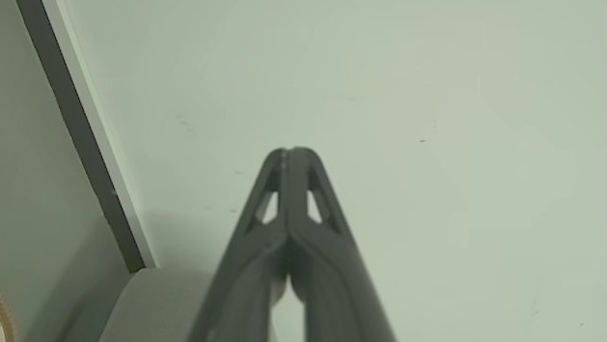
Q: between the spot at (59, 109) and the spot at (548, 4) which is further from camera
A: the spot at (59, 109)
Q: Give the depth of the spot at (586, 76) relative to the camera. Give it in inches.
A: approximately 25.4 inches
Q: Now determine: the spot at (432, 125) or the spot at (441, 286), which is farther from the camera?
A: the spot at (441, 286)
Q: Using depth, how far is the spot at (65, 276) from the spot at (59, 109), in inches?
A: approximately 10.9 inches
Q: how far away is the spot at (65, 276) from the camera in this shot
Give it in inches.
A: approximately 30.3 inches
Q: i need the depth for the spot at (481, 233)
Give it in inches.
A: approximately 31.2 inches
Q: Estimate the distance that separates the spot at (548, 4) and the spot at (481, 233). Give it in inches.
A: approximately 14.6 inches
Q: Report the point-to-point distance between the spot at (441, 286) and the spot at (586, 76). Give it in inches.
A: approximately 16.2 inches
